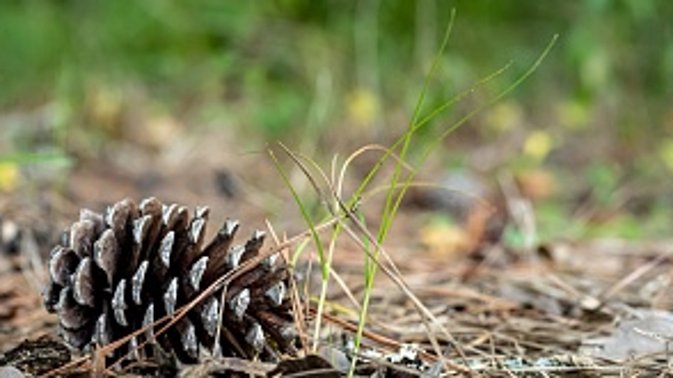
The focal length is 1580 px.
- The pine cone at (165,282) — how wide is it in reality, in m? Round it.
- 0.05 m.
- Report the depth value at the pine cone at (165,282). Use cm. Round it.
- 53 cm.
